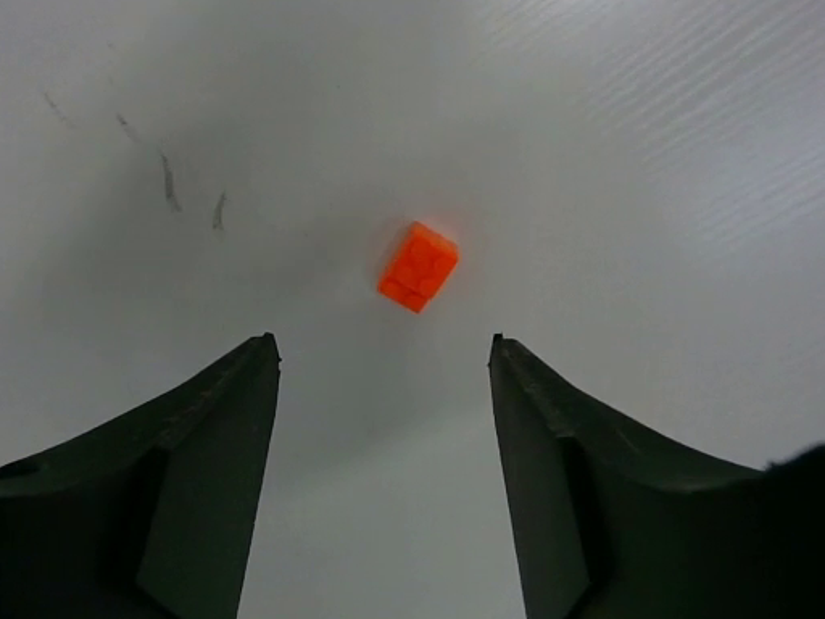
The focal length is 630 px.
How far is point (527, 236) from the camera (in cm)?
19.8
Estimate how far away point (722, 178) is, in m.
0.188
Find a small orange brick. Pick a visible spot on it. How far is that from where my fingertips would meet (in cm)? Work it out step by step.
Where the fingertips would meet: pixel (381, 351), depth ≈ 14.9 cm
Small orange brick: pixel (424, 260), depth ≈ 19.3 cm
Forward = object depth − fingertip depth = 19.3 − 14.9 = 4.4 cm
Right of the fingertips ≈ 1.1 cm
Down from the fingertips ≈ -2.2 cm
Total distance = √(forward² + right² + down²) = √(4.4² + 1.1² + (-2.2)²) = 5.0 cm
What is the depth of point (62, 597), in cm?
6.1
